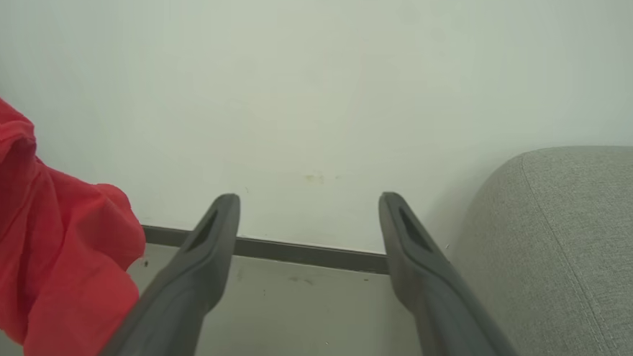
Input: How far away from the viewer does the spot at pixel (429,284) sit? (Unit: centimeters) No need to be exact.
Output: I'd say 8 centimeters.
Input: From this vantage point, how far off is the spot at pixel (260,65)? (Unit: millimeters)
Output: Roughly 533 millimeters.
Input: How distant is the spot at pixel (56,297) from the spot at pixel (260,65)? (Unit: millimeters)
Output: Estimated: 415 millimeters.
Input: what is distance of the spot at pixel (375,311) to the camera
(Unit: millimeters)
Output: It's about 625 millimeters away.
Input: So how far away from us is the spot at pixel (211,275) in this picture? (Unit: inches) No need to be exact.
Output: Its depth is about 4 inches.
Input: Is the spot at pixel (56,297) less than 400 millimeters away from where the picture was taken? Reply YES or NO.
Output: YES.
